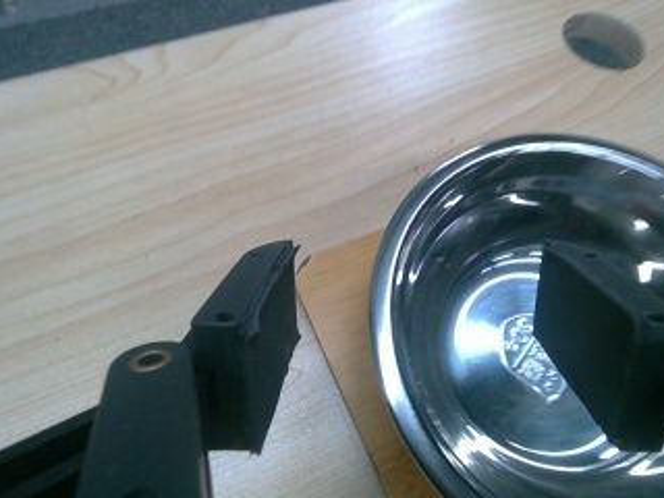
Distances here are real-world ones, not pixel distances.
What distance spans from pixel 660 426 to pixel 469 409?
0.298ft

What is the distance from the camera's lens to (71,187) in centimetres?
20.3

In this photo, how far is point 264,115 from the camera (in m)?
0.22

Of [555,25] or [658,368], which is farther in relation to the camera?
[555,25]

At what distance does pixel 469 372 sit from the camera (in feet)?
0.53

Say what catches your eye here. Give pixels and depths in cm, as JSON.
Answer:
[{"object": "steel bowl", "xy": [482, 306], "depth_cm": 17.0}]

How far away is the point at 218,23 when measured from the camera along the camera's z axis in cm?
112.6

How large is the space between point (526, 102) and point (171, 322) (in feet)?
0.66

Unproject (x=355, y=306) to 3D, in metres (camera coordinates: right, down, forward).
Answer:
(0.010, 0.022, 0.175)

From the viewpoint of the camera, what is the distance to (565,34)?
25.3 centimetres

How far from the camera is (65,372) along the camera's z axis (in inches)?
6.62

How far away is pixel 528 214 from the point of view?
164 millimetres

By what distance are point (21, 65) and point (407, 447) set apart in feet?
4.17

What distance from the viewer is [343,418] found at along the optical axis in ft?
0.53

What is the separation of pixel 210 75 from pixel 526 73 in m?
0.17

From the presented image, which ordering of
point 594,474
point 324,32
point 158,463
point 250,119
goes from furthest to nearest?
point 324,32 > point 250,119 > point 594,474 > point 158,463

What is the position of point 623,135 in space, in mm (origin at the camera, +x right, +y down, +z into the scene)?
(150, -58, 218)

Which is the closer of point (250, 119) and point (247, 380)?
point (247, 380)
